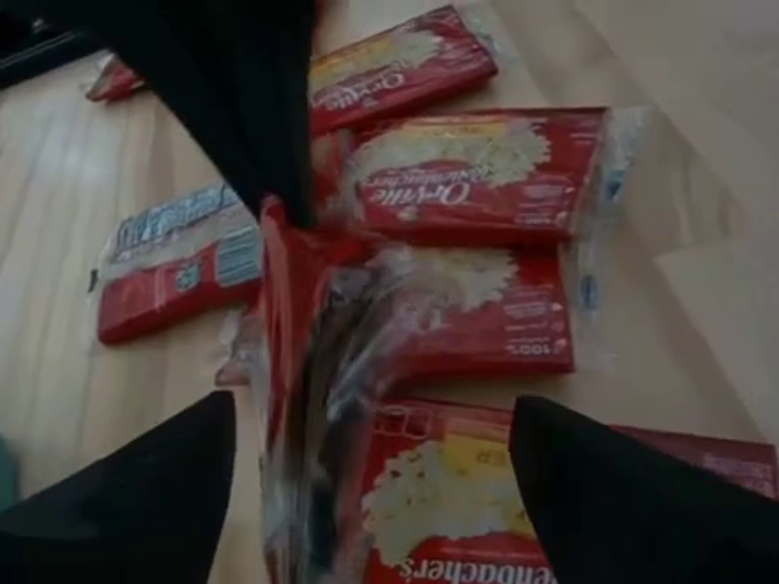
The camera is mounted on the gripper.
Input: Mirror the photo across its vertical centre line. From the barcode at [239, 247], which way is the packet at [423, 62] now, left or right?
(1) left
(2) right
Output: 1
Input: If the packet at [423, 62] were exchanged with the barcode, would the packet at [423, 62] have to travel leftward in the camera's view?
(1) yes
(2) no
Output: 1
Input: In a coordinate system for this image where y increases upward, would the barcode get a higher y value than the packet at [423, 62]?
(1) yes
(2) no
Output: 2
